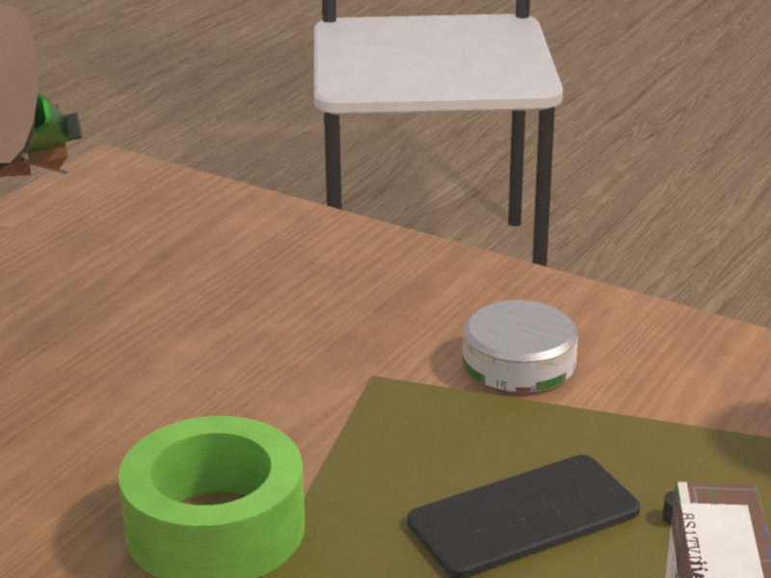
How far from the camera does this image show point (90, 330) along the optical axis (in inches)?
47.36

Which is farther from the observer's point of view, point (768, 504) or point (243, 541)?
point (768, 504)

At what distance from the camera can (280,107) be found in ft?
12.44

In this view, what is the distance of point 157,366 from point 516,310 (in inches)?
10.80

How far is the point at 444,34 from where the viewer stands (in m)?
2.93

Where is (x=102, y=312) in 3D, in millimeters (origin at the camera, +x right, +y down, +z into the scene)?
(-227, 19, 1227)

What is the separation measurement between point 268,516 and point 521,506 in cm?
17.1

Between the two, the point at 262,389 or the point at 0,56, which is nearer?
the point at 0,56

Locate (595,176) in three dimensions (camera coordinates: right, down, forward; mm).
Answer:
(471, -252, 3435)

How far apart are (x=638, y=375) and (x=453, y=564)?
270 mm

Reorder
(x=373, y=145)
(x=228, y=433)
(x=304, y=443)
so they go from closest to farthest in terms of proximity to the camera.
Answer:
(x=228, y=433)
(x=304, y=443)
(x=373, y=145)

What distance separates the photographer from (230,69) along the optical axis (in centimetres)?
400.9

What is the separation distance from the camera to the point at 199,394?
3.687 ft

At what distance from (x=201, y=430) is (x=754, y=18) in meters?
3.61

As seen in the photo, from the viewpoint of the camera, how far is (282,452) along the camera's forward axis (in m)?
0.98

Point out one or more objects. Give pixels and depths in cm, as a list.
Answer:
- phone [521,515]: 98.2 cm

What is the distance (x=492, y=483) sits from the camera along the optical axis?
101.2cm

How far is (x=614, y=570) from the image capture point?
3.107 ft
